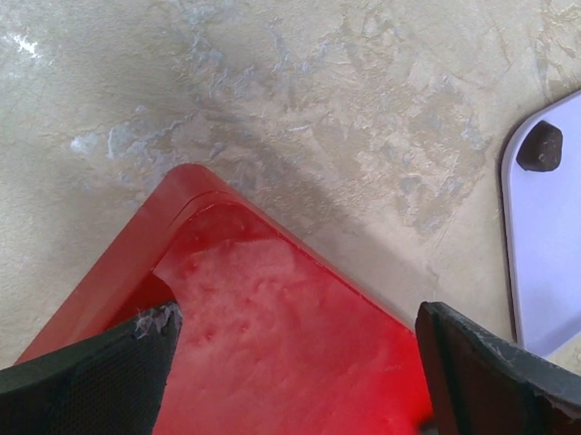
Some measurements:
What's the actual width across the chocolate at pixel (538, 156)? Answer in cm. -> 2.7 cm.
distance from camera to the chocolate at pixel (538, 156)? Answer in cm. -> 28.1 cm.
